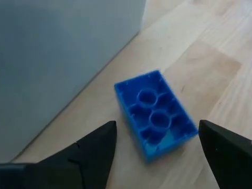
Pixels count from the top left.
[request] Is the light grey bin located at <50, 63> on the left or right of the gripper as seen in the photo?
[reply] left
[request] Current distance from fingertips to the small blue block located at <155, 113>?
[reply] about 0.6 in
